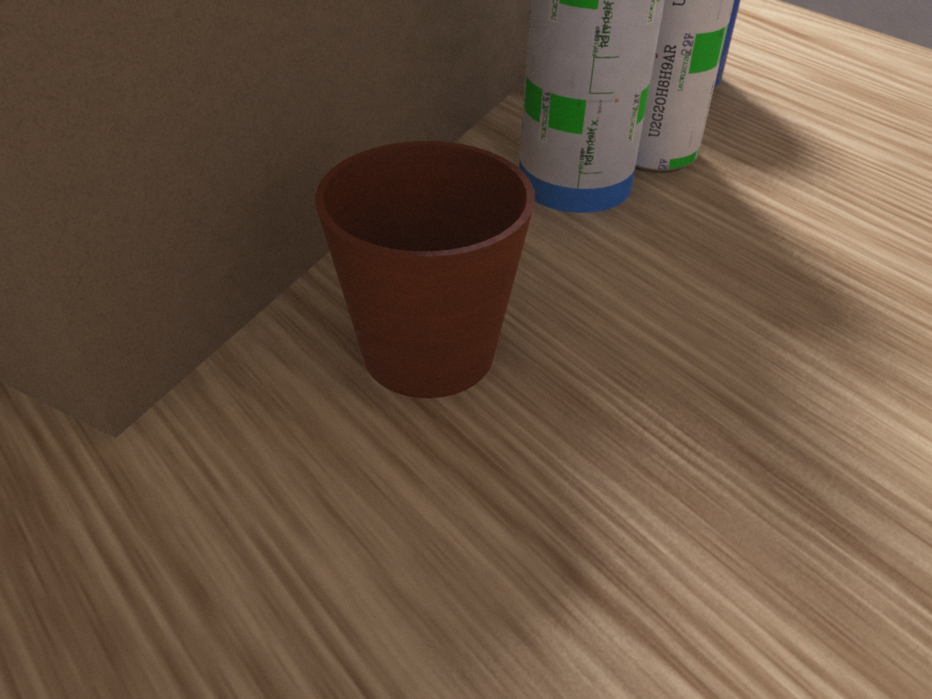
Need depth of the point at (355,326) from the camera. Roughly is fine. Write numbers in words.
Three hundred nineteen millimetres
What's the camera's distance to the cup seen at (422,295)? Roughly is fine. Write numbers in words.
Two hundred eighty-one millimetres
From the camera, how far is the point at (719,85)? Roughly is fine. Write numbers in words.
Five hundred sixty-one millimetres
